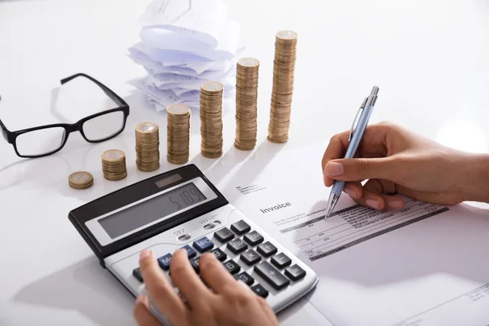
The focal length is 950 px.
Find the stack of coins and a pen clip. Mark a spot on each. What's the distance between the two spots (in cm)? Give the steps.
Stack of coins: pixel (282, 86), depth ≈ 91.9 cm
Pen clip: pixel (355, 119), depth ≈ 87.0 cm
Difference in the image plane ≈ 7.4 cm
Depth difference = 91.9 - 87.0 = 4.9 cm
Distance = sqrt(difference in the image plane^2 + depth difference^2) = sqrt(7.4^2 + 4.9^2) = 8.9 cm
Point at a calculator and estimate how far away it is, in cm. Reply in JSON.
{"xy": [191, 230], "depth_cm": 78.1}
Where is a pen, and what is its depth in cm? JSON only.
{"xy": [354, 143], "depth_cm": 85.4}
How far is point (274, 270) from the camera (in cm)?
73.9
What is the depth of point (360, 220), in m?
0.828
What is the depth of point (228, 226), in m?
0.788
